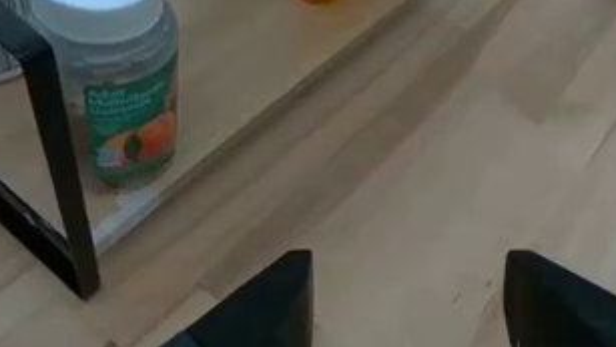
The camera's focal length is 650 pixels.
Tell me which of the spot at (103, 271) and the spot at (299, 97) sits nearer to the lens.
the spot at (103, 271)
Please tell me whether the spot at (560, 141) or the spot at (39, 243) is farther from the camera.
the spot at (560, 141)
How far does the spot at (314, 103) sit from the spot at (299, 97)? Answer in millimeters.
about 11 mm
